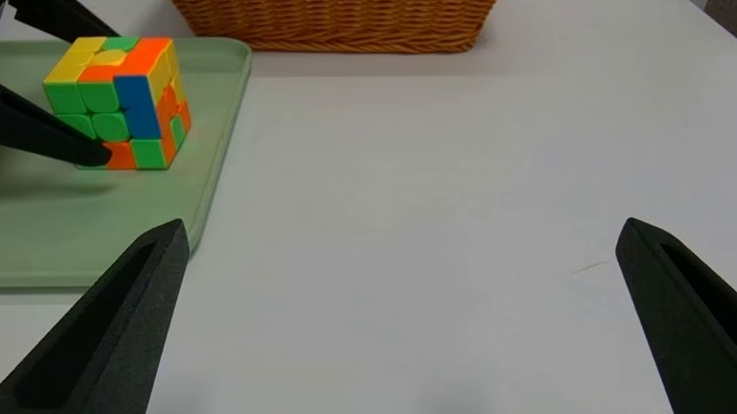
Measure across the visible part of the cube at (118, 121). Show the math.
Actual size ≈ 7.4 cm
Endpoints: (118, 37), (118, 168)
Size in pixels = 168 − 37 = 131 px
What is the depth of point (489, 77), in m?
0.420
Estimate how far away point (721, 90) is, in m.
0.405
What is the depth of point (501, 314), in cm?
24.7
